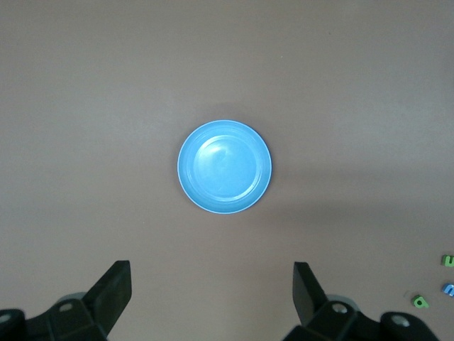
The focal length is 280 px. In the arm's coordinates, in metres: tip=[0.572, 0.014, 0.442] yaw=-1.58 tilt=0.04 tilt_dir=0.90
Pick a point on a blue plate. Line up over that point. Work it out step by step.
Blue plate: pixel (224, 159)
Where the gripper would land: (231, 188)
Error right in the image ≈ -0.014 m
Error up in the image ≈ 0.064 m
Image right, in the arm's axes = (cos(yaw), sin(yaw)) = (cos(-1.58), sin(-1.58)) = (-0.009, -1.000)
Image up, in the arm's axes = (-sin(yaw), cos(yaw)) = (1.000, -0.009)
Move = error right · image right + error up · image up = -0.014 · (-0.009, -1.000) + 0.064 · (1.000, -0.009) = (0.064, 0.013) m
Goal = tip + move = (0.572, 0.014) + (0.064, 0.013) = (0.636, 0.027) m
Length of the move = √(0.064² + 0.013²) = 0.065 m
Lined up already (within 0.02 m)? 0.065 ≥ 0.02, so no
